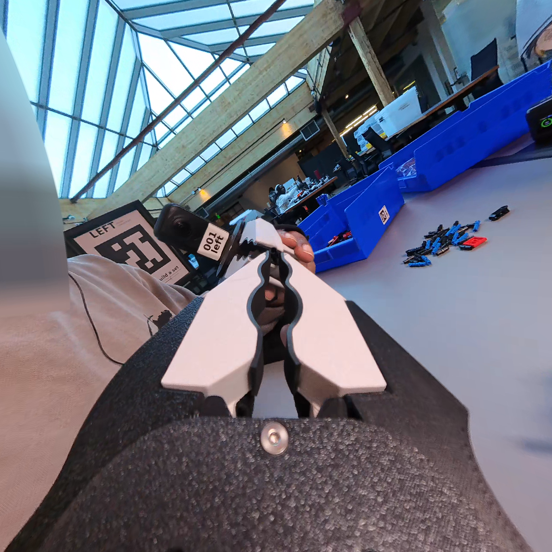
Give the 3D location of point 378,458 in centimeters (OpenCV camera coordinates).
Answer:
(2.1, 3.7, 4.7)

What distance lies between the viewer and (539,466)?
0.11m

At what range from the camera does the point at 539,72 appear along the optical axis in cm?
45.2

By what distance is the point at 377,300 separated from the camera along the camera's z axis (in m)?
0.31

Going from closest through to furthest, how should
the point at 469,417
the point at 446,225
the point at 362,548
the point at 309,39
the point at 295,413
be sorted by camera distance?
1. the point at 362,548
2. the point at 469,417
3. the point at 295,413
4. the point at 446,225
5. the point at 309,39

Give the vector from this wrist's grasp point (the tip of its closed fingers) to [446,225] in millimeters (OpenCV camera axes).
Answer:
(268, -65, 211)

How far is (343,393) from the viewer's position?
62mm

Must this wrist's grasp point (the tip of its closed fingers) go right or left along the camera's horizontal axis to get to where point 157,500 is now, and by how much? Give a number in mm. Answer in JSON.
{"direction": "left", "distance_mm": 21}

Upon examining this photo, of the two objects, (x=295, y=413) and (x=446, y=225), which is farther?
(x=446, y=225)

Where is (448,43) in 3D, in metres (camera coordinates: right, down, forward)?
(3.228, -4.339, 4.323)

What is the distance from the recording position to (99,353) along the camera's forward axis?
23.3 centimetres

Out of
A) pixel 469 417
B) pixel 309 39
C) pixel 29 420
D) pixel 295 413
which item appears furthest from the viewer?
pixel 309 39

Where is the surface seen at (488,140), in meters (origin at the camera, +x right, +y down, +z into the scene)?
(0.454, -0.290, 0.496)

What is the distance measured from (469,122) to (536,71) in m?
0.15

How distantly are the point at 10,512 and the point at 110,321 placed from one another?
6.52 inches

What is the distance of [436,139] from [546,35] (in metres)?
0.21

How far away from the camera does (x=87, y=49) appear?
3948mm

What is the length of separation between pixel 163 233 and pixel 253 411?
8.83 inches

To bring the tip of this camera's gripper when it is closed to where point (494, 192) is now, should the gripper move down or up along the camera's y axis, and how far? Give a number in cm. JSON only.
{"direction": "up", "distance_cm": 11.7}

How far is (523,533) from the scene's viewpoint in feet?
0.33

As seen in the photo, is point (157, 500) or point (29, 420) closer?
point (157, 500)

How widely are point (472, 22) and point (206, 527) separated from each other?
6541 mm

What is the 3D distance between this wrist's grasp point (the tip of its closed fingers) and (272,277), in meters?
0.04

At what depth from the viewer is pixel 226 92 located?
4668 mm

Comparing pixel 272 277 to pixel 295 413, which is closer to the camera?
pixel 272 277

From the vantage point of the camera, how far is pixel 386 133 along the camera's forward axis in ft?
13.22

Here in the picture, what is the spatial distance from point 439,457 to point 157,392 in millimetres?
68
